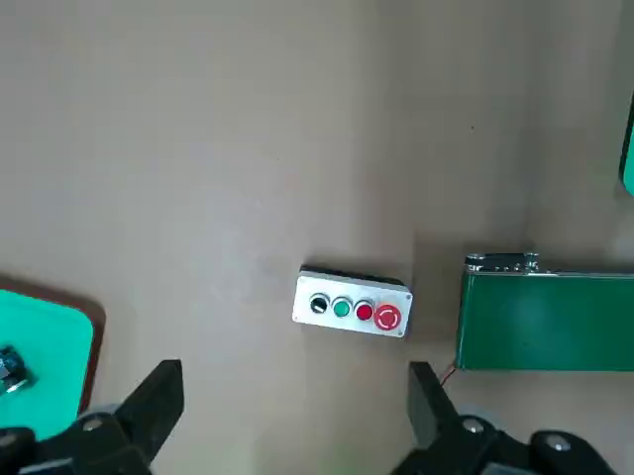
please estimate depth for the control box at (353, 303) about 56.1 cm
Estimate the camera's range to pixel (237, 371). about 65.3 cm
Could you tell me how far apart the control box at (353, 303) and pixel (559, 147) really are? about 40.1 cm
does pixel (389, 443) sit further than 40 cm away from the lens yes
